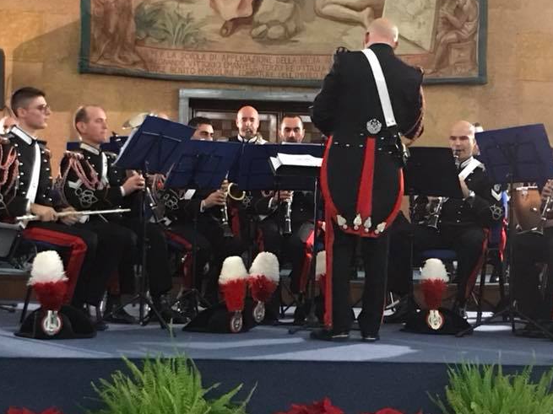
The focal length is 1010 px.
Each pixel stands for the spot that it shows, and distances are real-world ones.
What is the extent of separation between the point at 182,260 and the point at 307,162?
202 centimetres

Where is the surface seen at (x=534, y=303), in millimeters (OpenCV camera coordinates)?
(1575, 589, 6193)

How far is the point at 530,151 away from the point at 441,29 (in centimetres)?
618

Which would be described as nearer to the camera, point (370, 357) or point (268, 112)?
point (370, 357)

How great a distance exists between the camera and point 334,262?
17.1 ft

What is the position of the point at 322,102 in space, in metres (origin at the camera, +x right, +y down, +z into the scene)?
(0.24, -0.53, 5.11)

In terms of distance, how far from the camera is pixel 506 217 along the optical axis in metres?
7.18

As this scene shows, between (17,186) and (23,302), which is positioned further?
(23,302)

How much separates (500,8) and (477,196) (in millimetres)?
5639

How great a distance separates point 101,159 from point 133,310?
1260 millimetres

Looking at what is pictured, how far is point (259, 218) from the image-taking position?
721 centimetres

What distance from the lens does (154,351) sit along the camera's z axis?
4536 millimetres

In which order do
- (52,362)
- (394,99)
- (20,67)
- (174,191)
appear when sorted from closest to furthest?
(52,362)
(394,99)
(174,191)
(20,67)

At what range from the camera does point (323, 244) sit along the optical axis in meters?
6.65

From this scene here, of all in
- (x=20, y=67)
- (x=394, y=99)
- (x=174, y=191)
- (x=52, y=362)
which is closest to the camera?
(x=52, y=362)

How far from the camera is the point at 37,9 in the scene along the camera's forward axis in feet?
36.3

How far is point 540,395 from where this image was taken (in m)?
3.93

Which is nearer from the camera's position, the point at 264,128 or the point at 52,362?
the point at 52,362

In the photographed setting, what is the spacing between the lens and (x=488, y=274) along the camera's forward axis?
10.1 metres

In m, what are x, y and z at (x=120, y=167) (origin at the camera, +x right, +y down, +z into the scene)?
(-0.83, -0.21, 5.40)

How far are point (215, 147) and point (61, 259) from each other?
3.59ft

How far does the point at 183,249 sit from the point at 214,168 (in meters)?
1.01

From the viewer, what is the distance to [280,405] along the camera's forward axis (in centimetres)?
418
